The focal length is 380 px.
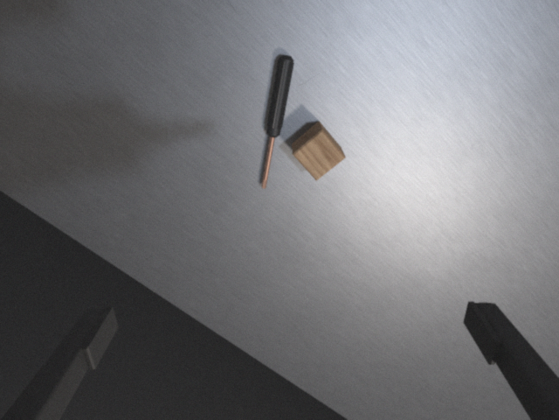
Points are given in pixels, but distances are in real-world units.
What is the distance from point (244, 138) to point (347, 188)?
0.120 metres

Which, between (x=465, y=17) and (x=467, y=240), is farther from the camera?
(x=467, y=240)

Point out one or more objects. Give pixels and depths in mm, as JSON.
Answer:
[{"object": "screwdriver", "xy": [278, 106], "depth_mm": 357}, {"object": "cube", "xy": [317, 150], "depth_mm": 354}]

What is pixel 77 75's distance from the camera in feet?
1.185

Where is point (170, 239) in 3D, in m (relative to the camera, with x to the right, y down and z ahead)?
(-0.126, 0.034, 0.439)

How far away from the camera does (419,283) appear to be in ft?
1.518

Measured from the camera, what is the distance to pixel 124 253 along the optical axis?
0.449 m

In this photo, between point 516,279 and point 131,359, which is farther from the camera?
point 131,359

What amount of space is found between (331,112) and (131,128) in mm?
200

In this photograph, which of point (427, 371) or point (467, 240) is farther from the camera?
point (427, 371)

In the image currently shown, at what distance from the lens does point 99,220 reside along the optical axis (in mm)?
430

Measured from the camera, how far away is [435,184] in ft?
1.329

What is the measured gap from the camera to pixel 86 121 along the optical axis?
14.97 inches

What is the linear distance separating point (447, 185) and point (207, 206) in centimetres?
26.0

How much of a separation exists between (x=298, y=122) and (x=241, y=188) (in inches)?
3.67

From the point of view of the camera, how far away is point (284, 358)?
0.521 metres

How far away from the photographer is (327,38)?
0.344 m

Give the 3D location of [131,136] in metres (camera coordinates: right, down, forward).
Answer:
(-0.150, -0.075, 0.386)
